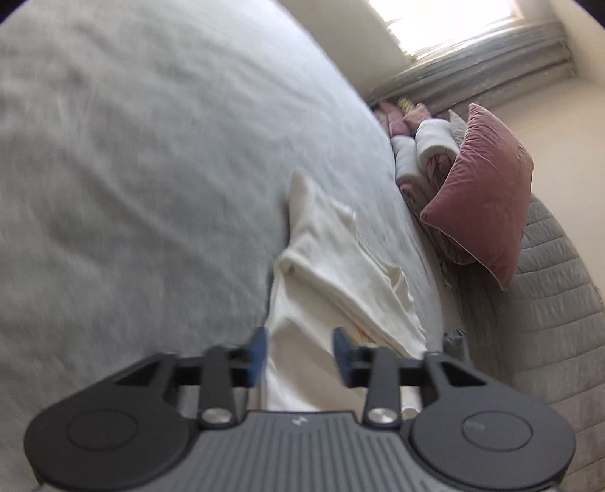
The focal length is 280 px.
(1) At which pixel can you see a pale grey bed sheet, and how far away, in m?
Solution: [151, 170], 0.159 m
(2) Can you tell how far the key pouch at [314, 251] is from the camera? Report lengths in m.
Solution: This photo doesn't show any key pouch.
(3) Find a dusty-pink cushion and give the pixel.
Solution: [484, 189]
